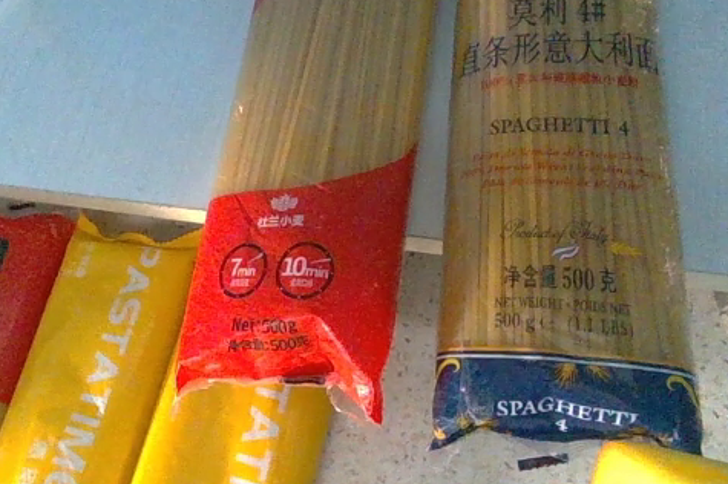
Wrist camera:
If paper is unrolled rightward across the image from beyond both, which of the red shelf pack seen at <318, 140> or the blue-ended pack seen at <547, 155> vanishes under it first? The red shelf pack.
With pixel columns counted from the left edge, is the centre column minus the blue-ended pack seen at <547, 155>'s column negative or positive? Negative.
